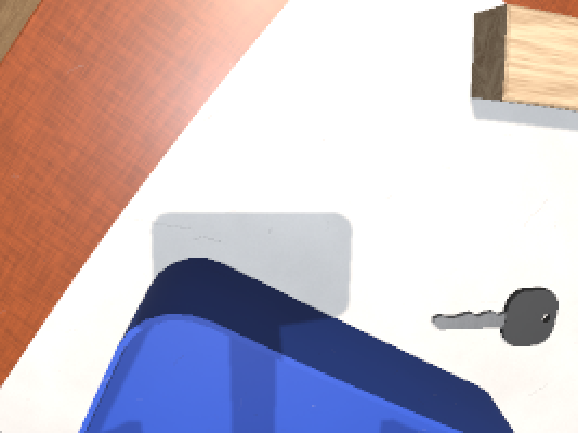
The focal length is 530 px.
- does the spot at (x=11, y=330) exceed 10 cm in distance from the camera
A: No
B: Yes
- B
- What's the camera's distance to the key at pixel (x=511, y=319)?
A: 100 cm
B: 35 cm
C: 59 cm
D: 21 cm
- D
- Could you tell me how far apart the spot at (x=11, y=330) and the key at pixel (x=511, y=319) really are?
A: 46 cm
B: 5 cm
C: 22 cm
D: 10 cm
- C
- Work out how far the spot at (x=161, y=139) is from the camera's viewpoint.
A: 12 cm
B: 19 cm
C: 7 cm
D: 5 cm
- B
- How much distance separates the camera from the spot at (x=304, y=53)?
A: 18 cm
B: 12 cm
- A
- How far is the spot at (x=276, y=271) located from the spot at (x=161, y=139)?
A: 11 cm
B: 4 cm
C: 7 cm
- C
